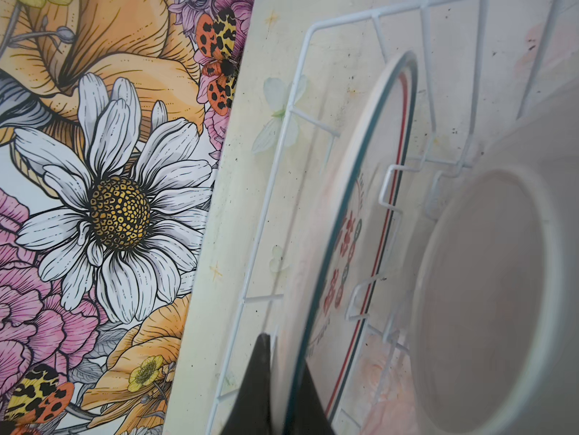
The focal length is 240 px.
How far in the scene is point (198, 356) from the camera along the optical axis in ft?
1.350

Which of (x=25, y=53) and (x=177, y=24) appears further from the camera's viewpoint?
(x=177, y=24)

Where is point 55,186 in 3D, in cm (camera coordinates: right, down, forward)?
(-28.1, -3.4, 27.8)

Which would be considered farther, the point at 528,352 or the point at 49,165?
the point at 49,165

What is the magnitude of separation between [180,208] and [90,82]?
19.4cm

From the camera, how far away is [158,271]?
406 mm

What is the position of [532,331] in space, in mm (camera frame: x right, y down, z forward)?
(67, 29, 72)

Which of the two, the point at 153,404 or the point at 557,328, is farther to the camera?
the point at 153,404

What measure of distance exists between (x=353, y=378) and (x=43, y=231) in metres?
0.385

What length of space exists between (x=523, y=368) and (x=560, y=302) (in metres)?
0.020

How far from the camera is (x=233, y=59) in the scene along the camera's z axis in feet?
1.357

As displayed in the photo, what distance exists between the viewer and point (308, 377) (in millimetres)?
74

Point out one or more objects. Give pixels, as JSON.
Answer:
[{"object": "printed plate", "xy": [349, 264]}]

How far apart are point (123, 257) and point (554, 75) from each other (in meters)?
0.494

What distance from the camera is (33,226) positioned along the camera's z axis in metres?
0.273

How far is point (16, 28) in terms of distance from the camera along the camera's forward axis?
224 millimetres

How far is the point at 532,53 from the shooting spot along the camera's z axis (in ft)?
0.602

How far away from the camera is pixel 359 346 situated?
251 mm
